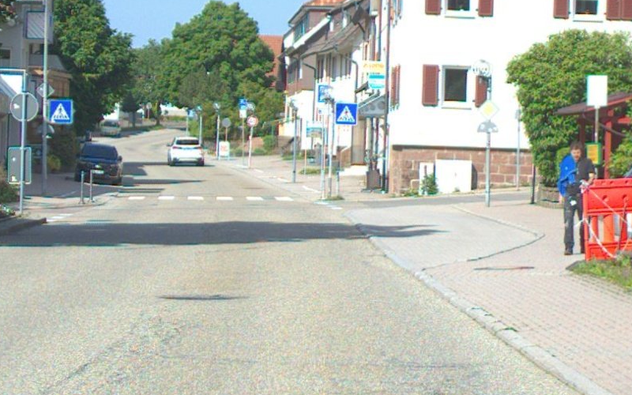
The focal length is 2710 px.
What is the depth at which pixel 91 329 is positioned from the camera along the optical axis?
23207 millimetres

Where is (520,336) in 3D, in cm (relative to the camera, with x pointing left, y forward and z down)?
(-169, 2250, 115)

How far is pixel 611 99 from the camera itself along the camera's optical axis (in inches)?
2353

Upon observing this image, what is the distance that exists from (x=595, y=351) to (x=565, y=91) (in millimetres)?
49377

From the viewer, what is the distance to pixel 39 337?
2212 cm

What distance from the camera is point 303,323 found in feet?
79.1

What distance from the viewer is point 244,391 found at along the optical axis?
56.7 feet

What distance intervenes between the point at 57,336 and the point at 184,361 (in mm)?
2662

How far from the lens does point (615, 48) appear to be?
69.6m

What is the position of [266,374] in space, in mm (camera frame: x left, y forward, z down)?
(342, 18628, 1211)

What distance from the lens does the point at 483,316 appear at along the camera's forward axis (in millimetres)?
25327

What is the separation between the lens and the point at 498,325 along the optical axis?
948 inches

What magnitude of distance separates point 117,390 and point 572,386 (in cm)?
295

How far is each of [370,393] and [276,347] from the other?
3.91 m

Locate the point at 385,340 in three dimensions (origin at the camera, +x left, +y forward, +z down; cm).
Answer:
(-57, 2209, 116)

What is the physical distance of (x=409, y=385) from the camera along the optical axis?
59.1ft
